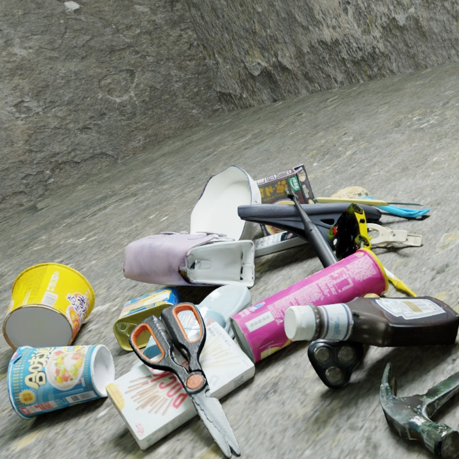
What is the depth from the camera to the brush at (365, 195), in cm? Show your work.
Opposite edges: (340, 189), (425, 215)
Real span across the view: about 17.3 cm
Apparent span = sqrt((425 - 340)^2 + (215 - 189)^2) = 89 px
Focal length: about 580 px
Depth = focal length * real span / apparent span = 580 * 17.3 / 89 = 112.7 cm
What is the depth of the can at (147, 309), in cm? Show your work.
Opposite edges: (174, 287), (118, 344)
Real span across the view: about 12.6 cm
Apparent span = sqrt((174 - 118)^2 + (344 - 287)^2) = 80 px
Depth = focal length * real span / apparent span = 580 * 12.6 / 80 = 91.3 cm
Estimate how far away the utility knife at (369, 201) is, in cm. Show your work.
Opposite edges: (315, 199), (423, 205)
Real span across the view: about 19.6 cm
Apparent span = sqrt((423 - 315)^2 + (205 - 199)^2) = 108 px
Depth = focal length * real span / apparent span = 580 * 19.6 / 108 = 105.3 cm
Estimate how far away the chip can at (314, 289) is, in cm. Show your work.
Opposite edges: (239, 343), (381, 264)
Real span across the view: about 21.9 cm
Apparent span = sqrt((381 - 239)^2 + (343 - 264)^2) = 162 px
Depth = focal length * real span / apparent span = 580 * 21.9 / 162 = 78.4 cm
